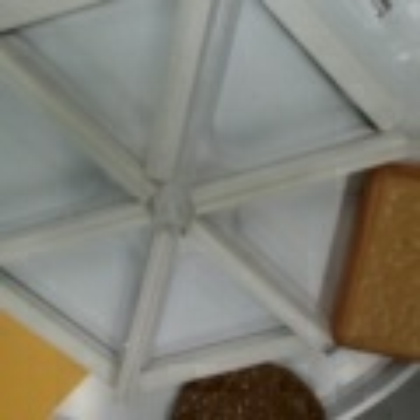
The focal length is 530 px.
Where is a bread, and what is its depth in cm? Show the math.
Location: (264, 390)
Edge pixels: (183, 392), (309, 392)
Apparent size = 309 − 183 = 126 px
Physical size ≈ 5.9 cm
Distance = focal length × physical size ÷ apparent size = 530 × 5.9 ÷ 126 = 24.8 cm
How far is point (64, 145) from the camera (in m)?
0.205
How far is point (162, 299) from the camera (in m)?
0.222
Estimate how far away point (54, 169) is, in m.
0.209
